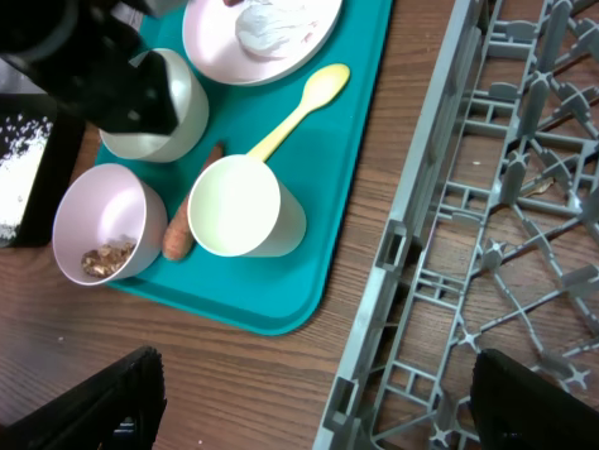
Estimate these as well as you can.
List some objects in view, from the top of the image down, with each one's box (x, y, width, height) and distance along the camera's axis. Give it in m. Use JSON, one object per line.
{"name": "yellow spoon", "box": [248, 64, 102, 98], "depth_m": 0.382}
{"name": "brown carrot", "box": [163, 143, 61, 119], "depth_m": 0.384}
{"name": "white cup", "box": [188, 154, 118, 103], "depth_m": 0.305}
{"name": "pink cup", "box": [53, 164, 115, 122], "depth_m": 0.433}

